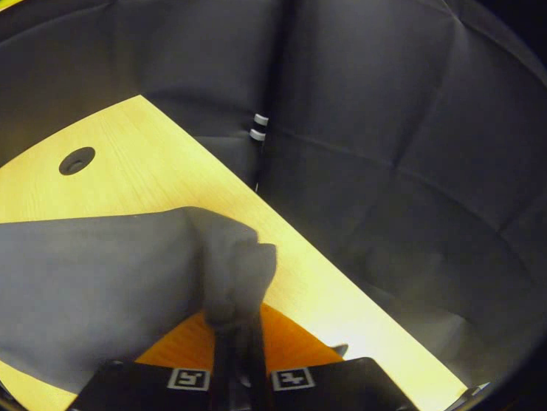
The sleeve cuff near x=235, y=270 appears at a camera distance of 16 cm.
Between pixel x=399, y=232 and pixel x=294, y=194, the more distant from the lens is pixel x=294, y=194.
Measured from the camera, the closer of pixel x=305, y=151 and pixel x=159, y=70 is pixel x=159, y=70.
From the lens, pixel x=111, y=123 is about 27 cm away.
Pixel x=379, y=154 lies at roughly 37 cm from the camera.
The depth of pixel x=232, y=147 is 53 cm.
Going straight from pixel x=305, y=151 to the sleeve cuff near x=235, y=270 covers 35 cm.
